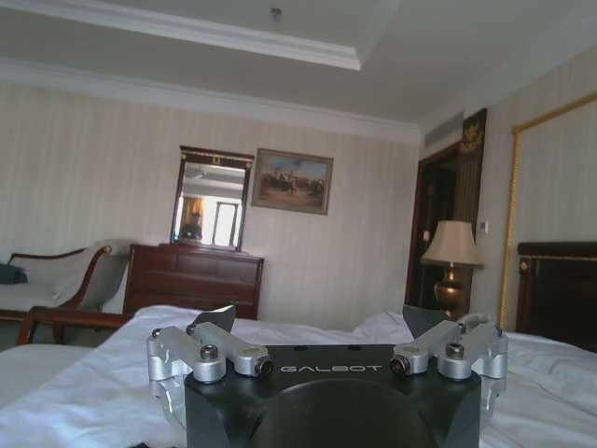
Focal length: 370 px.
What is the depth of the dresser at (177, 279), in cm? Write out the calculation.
Actual size ≈ 111.0 cm
Endpoints: (128, 278), (259, 283)
Size in the image = sqrt((259 - 128)^2 + (283 - 278)^2) = 131 px
Depth = focal length * actual size / size in the image = 370 * 111.0 / 131 = 313.5 cm
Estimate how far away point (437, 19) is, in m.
2.238
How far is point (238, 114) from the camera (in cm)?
374.1
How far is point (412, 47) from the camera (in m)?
2.562
